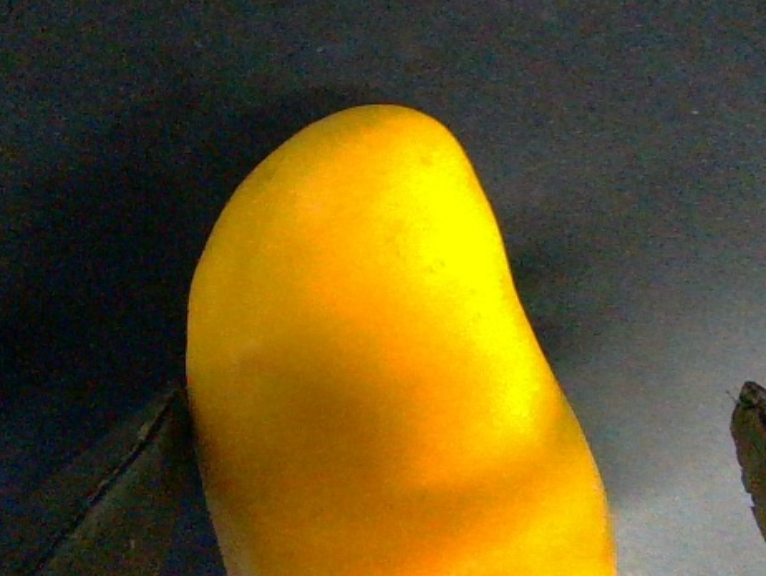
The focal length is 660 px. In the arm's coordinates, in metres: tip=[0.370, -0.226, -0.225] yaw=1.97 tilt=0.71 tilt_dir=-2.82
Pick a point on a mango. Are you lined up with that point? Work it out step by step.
Mango: pixel (375, 394)
Spot straight below the gripper: (445, 400)
Offset right in the picture: about -0.011 m
Offset up in the picture: about 0.002 m
Picture right, in the arm's axes = (cos(yaw), sin(yaw)) = (cos(1.97), sin(1.97)) = (-0.389, 0.921)
Picture up, in the arm's axes = (-sin(yaw), cos(yaw)) = (-0.921, -0.389)
Move = offset right * picture right + offset up * picture up = -0.011 * (-0.389, 0.921) + 0.002 * (-0.921, -0.389) = (0.002, -0.011) m
New position = tip + move = (0.370, -0.226) + (0.002, -0.011) = (0.372, -0.237) m
Distance to move = sqrt(0.002^2 + (-0.011)^2) = 0.011 m
Lined up (within 0.02 m)? 0.011 < 0.02, so yes
